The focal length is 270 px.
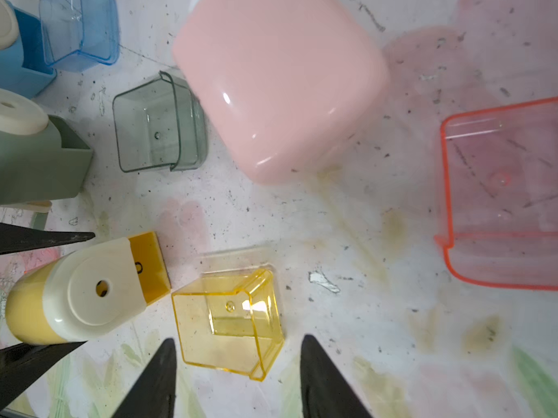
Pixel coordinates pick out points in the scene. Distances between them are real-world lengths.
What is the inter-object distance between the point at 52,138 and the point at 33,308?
0.383ft

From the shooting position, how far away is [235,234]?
7.19 inches

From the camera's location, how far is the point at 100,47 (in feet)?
0.596

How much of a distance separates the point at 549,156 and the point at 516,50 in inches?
1.73

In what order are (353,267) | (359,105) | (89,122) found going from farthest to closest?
(89,122), (353,267), (359,105)

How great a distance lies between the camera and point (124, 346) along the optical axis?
9.05 inches

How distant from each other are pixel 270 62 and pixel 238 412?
0.700ft

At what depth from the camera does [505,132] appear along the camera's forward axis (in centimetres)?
13.6

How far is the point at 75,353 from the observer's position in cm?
25.5

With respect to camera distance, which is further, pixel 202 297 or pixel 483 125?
pixel 202 297

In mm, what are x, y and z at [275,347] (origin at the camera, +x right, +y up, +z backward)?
(-4, -81, -177)

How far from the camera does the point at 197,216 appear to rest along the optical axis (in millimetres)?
191

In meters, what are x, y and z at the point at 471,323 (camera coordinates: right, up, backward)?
(0.089, -0.050, -0.149)

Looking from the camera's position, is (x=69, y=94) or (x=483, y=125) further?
(x=69, y=94)

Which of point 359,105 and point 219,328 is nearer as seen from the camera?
point 359,105

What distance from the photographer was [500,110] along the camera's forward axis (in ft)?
0.443

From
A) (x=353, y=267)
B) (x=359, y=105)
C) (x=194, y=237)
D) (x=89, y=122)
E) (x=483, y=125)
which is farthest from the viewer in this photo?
(x=89, y=122)

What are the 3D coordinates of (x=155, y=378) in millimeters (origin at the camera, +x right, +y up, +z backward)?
(-34, -43, -71)

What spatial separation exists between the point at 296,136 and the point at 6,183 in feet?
0.699

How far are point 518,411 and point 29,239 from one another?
27.1 centimetres

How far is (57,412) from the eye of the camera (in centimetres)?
27.7

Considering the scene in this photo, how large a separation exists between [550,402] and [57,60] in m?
0.350

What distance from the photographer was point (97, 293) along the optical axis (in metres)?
0.140
